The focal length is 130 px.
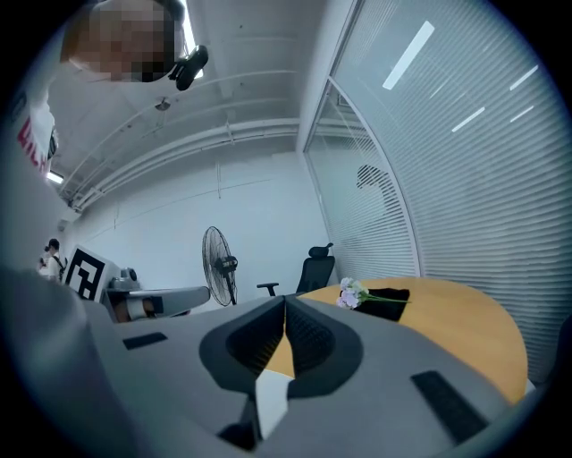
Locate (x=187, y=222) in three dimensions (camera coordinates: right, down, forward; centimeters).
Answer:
(-154.9, -8.6, 176.5)

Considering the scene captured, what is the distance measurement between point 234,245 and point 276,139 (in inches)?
76.94

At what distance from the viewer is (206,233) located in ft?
3.921

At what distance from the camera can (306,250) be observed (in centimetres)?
180.7

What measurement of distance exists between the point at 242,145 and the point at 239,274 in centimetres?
213.6

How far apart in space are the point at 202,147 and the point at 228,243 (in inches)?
58.60

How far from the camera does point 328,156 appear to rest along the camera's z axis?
1332 millimetres

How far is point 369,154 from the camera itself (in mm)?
784

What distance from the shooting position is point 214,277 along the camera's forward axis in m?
1.217

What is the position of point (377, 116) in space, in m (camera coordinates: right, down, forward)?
(0.557, -0.696, 0.601)

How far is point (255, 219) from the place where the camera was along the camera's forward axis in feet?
6.083

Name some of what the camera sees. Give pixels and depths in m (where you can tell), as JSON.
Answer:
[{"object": "flowers", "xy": [353, 292], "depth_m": 0.494}, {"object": "table", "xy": [465, 331]}]

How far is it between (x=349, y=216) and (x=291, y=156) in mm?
1533

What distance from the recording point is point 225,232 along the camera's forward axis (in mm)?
1793

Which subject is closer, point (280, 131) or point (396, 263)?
point (396, 263)

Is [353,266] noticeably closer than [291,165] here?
Yes

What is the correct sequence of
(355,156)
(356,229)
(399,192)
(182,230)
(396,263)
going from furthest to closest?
(182,230), (356,229), (355,156), (396,263), (399,192)

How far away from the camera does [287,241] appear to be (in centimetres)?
182.1
